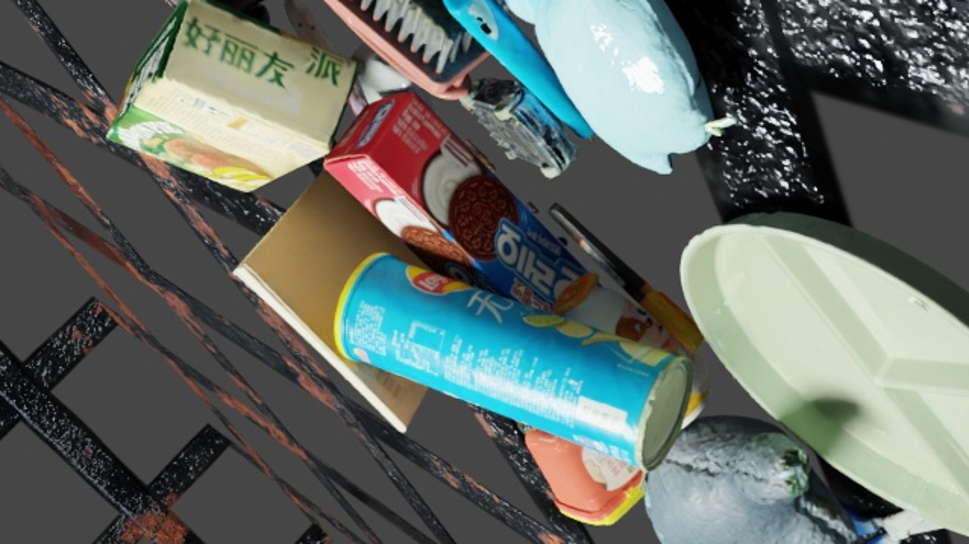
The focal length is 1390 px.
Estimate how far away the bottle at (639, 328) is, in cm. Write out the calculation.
Edges: (585, 295), (704, 401)
Physical span across the view ≈ 9.9 cm
Span in pixels = √((704 − 585)² + (401 − 295)²) = 159 px
Depth = focal length × physical span ÷ span in pixels = 1390 × 9.9 ÷ 159 = 86.5 cm
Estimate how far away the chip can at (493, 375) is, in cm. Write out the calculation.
Edges: (337, 303), (683, 425)
Physical span across the view ≈ 21.9 cm
Span in pixels = √((683 − 337)² + (425 − 303)²) = 367 px
Depth = focal length × physical span ÷ span in pixels = 1390 × 21.9 ÷ 367 = 82.9 cm
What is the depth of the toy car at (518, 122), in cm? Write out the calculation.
Edges: (474, 82), (565, 171)
Physical span across the view ≈ 6.9 cm
Span in pixels = √((565 − 474)² + (171 − 82)²) = 127 px
Depth = focal length × physical span ÷ span in pixels = 1390 × 6.9 ÷ 127 = 75.5 cm
